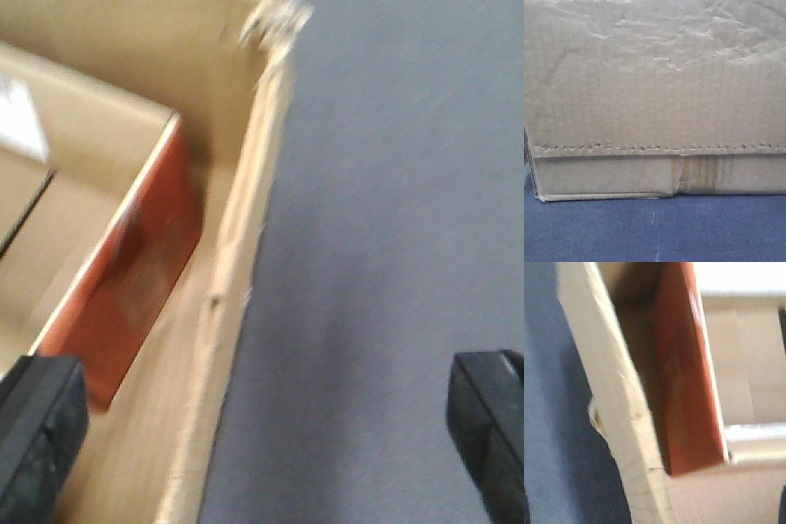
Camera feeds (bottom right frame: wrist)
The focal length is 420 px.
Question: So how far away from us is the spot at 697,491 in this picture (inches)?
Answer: ~13.0 inches

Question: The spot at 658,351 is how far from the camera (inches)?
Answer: ~13.6 inches

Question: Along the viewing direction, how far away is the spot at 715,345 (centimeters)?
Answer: ~35.7 centimeters

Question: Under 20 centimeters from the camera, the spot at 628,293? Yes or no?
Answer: no

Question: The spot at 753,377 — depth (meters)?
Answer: ~0.356 meters

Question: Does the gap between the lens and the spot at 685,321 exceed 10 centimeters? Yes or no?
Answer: yes

